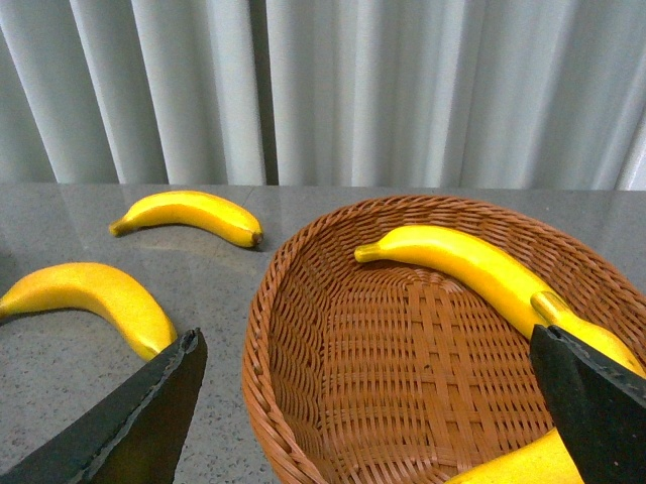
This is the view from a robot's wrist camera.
Q1. What's the distance to the wicker basket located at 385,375 from the camera position?
A1. around 27.4 cm

Q2. how far do the fingers have to go forward to get to the banana located at 91,286
A2. around 19.1 cm

Q3. Vertically, in the gripper's view, how far is the wicker basket from the jaws' center line?
A3. 14.4 cm down

Q4. Relative to my gripper, is the wicker basket on the left or the right?
A4. right

